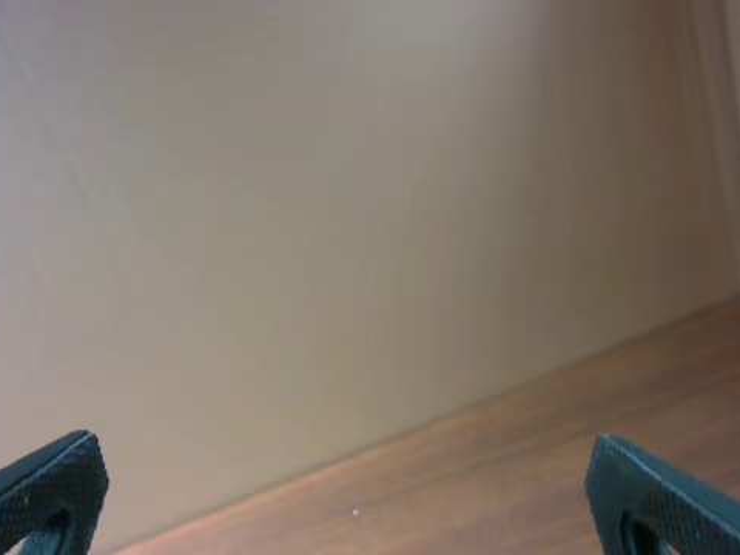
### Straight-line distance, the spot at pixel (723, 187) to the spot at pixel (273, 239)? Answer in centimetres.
57.0 centimetres or so.

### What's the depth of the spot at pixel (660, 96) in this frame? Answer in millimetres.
The spot at pixel (660, 96) sits about 606 millimetres away.

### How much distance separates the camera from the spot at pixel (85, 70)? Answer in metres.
I'd say 0.522 metres.

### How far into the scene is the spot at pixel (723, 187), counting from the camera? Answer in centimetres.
64.7 centimetres or so.

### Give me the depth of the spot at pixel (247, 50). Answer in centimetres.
Roughly 53.7 centimetres from the viewpoint.

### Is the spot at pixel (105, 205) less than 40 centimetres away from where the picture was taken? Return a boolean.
false

